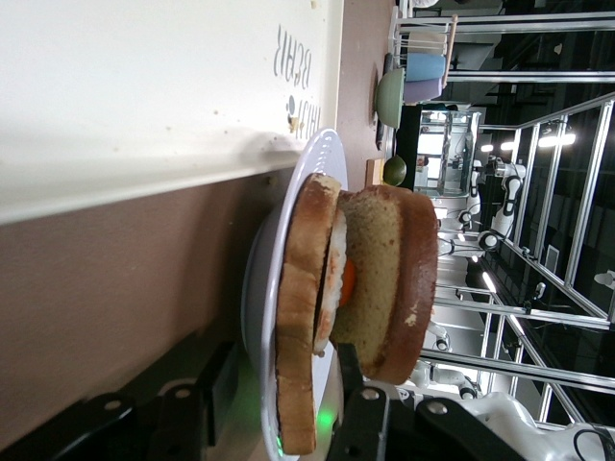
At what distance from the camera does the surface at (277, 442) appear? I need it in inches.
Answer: Around 7.3 in
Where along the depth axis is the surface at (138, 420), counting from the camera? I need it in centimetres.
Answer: Around 10.9 cm
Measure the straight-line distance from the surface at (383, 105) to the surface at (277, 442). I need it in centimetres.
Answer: Around 80.9 cm
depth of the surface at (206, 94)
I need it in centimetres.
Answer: Around 15.3 cm
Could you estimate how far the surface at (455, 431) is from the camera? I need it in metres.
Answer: Around 0.097 m
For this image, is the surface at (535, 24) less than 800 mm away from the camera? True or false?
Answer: False
